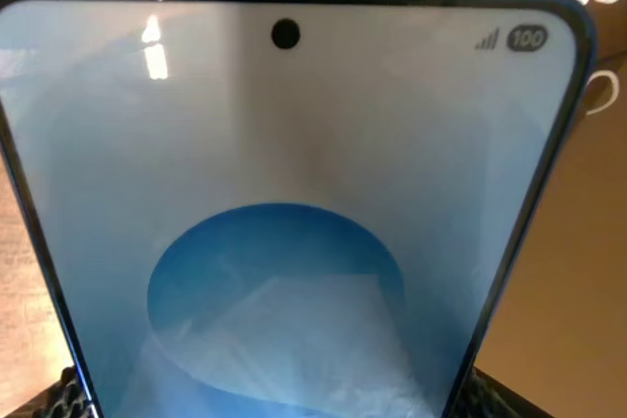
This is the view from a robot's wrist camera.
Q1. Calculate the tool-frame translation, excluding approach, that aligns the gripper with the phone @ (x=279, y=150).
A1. 0 in right; 2 in up

